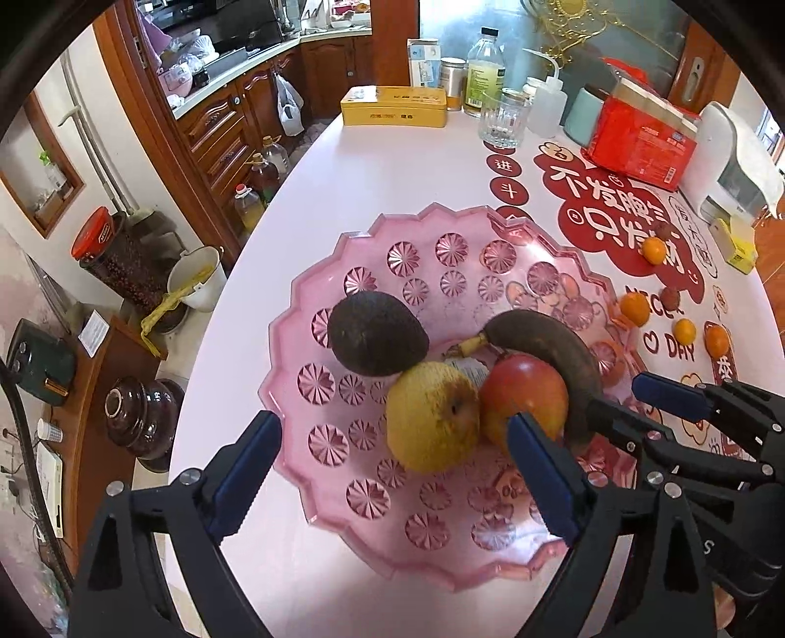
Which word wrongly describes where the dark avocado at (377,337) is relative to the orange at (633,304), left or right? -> right
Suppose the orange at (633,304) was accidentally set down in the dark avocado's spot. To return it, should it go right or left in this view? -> right
